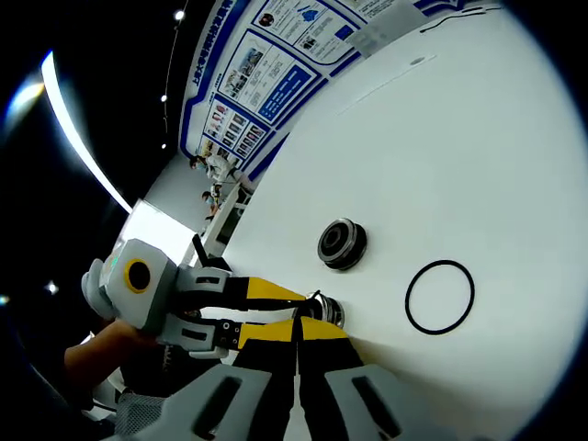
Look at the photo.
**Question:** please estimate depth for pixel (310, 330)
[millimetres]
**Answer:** That's 88 millimetres.

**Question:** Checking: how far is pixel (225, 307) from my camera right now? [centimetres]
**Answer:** Depth: 15 centimetres.

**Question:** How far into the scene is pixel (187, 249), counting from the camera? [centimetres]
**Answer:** It's 350 centimetres away.

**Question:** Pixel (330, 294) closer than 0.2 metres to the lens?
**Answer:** yes

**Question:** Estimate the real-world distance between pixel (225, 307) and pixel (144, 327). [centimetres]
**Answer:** Estimated: 8 centimetres.

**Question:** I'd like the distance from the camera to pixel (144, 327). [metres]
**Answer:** It's about 0.10 metres away.

